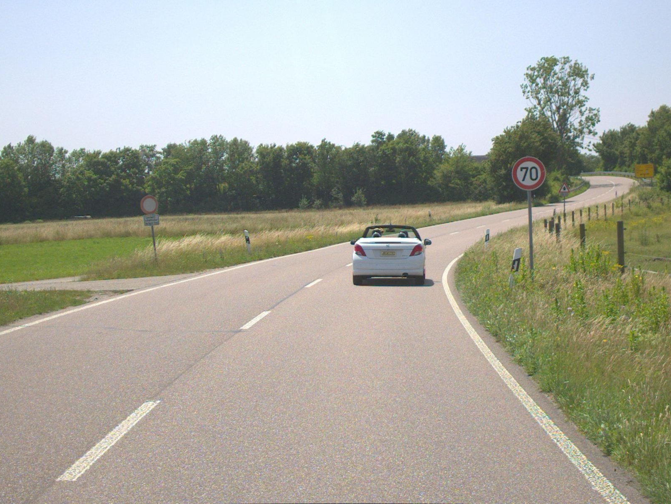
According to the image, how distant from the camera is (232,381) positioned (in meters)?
14.0

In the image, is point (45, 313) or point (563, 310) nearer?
point (563, 310)

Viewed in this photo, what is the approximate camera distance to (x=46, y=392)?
13.2 meters

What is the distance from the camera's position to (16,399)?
41.3 feet

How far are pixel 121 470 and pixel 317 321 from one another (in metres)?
13.1

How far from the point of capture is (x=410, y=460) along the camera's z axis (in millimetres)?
9459

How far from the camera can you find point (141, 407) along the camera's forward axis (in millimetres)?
12182

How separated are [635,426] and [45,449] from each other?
4.11m

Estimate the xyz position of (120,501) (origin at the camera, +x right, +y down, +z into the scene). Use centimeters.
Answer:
(-120, 138, 805)

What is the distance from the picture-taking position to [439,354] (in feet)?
55.0

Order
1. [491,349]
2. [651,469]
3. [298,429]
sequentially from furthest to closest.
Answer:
1. [491,349]
2. [298,429]
3. [651,469]

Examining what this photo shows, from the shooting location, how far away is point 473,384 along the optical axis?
13.8 metres

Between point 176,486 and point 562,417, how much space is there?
414 cm

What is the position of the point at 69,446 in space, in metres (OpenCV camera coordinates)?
(-1.84, 1.33, 9.94)

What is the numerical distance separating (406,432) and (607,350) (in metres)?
4.12

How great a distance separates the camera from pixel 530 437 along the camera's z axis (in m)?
10.5

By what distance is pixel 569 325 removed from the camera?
16429 mm

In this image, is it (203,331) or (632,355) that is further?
(203,331)

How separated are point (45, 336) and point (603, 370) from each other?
893 centimetres

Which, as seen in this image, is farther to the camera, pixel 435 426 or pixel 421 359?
pixel 421 359

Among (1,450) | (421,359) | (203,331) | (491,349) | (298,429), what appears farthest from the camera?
(203,331)

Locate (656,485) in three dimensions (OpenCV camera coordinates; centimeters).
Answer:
(185, 134, 829)

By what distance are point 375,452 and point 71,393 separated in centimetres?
420
